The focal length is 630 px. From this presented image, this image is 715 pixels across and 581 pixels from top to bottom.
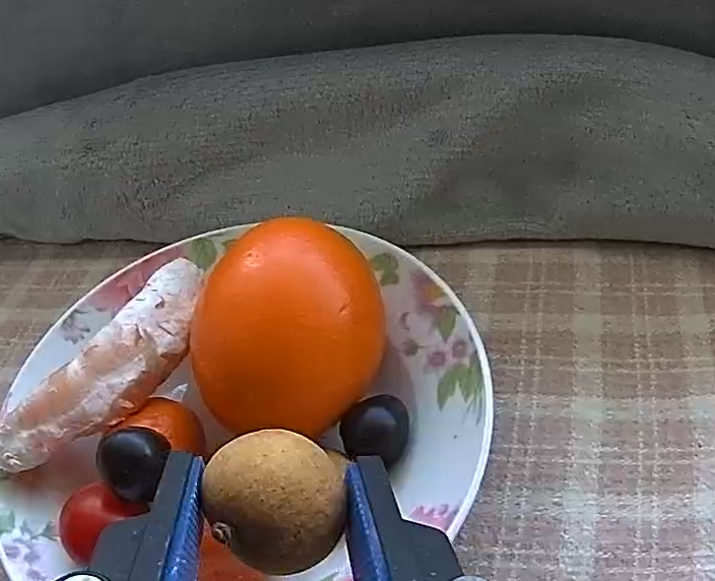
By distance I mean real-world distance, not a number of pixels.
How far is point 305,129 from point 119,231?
0.11m

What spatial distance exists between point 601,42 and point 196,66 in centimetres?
19.3

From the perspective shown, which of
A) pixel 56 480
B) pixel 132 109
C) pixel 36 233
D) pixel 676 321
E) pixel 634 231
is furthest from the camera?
pixel 36 233

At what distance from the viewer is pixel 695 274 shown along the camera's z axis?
0.24 m

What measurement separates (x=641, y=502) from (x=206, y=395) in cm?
14.9

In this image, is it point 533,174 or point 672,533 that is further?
point 533,174

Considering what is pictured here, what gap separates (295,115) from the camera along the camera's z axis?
27.4 cm

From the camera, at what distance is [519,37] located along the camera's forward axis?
0.25m

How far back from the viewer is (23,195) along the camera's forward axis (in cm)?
30.2

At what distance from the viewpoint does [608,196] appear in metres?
0.25

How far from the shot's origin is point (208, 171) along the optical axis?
0.29 meters

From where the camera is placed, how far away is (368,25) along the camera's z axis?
266mm

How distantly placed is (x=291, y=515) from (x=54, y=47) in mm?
296

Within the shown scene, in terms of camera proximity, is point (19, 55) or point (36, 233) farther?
point (36, 233)

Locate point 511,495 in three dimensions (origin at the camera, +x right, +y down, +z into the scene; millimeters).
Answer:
(53, 67, 197)

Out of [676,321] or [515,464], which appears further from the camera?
[676,321]

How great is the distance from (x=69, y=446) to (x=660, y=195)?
0.25 meters

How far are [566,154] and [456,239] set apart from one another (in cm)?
6.2

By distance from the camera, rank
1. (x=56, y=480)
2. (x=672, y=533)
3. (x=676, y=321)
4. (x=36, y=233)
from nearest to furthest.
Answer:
(x=672, y=533), (x=56, y=480), (x=676, y=321), (x=36, y=233)

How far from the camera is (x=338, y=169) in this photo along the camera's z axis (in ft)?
0.91

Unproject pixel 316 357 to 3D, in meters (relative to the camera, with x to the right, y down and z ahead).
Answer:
(-0.012, 0.019, 0.183)

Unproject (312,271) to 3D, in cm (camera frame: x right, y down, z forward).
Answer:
(-1.4, -0.6, 18.9)

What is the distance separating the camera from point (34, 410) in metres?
0.18
